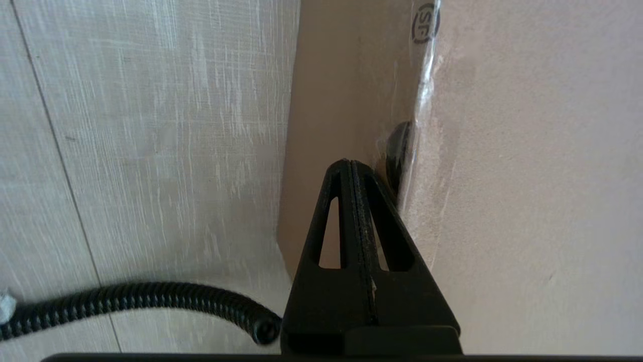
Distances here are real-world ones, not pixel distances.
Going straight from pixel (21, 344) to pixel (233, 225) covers 0.210 m.
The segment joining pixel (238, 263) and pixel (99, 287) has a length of 0.120 m.
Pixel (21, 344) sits 0.283 m from the camera.
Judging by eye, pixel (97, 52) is 0.195 m from the camera.
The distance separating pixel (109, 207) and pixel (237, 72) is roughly 0.144 m.
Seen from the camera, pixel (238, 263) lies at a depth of 0.323 m.
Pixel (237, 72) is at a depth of 0.231 m.
